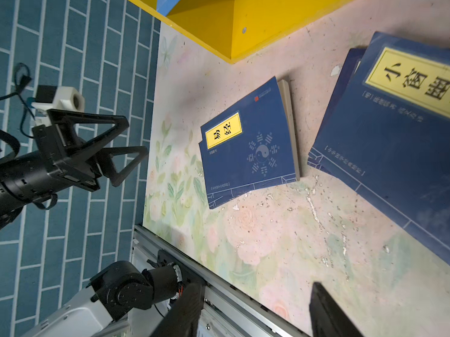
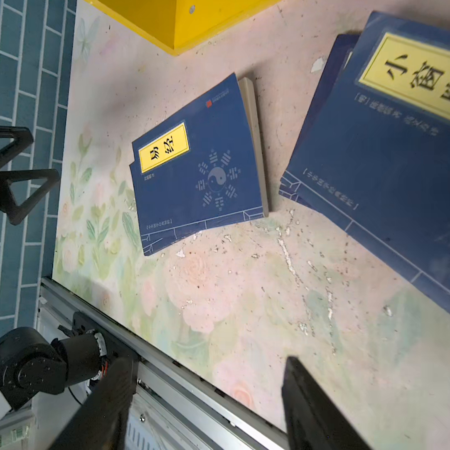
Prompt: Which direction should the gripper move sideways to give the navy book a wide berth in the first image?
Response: Left

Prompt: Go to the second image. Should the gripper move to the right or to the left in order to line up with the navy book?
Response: Right

